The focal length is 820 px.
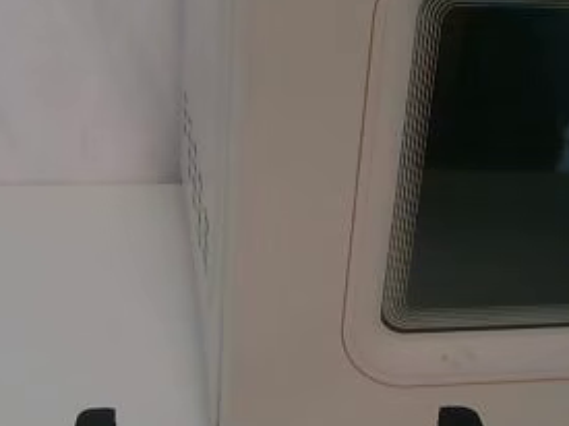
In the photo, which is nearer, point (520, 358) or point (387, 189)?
point (387, 189)

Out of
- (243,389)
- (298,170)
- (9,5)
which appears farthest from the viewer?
(9,5)

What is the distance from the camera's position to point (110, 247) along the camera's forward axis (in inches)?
19.61

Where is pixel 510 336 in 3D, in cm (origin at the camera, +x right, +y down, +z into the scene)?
(8.0, 4.4, 30.3)

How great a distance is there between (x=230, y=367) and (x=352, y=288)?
0.164ft

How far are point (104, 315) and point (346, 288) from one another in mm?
200

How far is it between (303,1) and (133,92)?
33.5 centimetres

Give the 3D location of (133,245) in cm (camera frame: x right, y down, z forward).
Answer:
(-9.3, 1.9, 50.3)

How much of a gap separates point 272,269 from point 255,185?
0.031 metres

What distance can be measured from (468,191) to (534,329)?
0.215 ft

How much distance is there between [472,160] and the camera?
0.880ft

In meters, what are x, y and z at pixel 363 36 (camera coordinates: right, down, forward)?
(0.023, -0.051, 0.237)

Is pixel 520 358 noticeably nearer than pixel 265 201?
No

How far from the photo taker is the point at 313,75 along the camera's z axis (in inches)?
9.46

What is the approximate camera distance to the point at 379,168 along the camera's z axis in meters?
0.260

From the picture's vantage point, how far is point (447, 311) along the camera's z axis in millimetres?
294

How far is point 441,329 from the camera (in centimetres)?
29.7

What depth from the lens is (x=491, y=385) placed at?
30.6 cm

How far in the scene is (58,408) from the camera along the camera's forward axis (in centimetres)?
37.3

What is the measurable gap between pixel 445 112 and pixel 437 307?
0.237 ft

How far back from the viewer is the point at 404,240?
0.907 feet

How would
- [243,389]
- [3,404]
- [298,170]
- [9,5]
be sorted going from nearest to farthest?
[298,170], [243,389], [3,404], [9,5]
